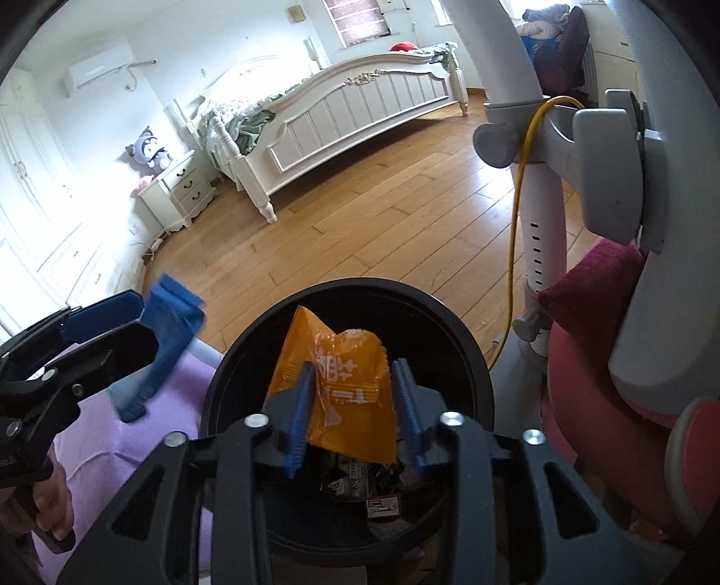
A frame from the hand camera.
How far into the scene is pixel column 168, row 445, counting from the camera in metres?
0.057 m
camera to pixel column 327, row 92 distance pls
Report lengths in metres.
1.270 m
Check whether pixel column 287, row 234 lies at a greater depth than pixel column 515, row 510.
yes
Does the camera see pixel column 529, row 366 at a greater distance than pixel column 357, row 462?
yes
